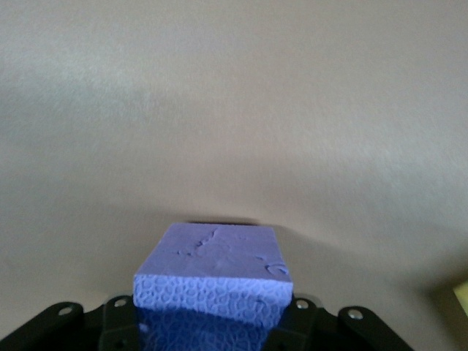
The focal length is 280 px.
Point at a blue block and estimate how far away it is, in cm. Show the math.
Position in the image: (208, 272)
Edge pixels: (134, 286), (292, 286)
Size in pixels = 292 − 134 = 158 px
True size ≈ 6.2 cm
Depth = focal length × true size ÷ size in pixels = 280 × 6.2 ÷ 158 = 11.0 cm
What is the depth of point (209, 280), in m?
0.11
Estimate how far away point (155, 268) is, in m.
0.12
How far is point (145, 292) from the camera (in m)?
0.11
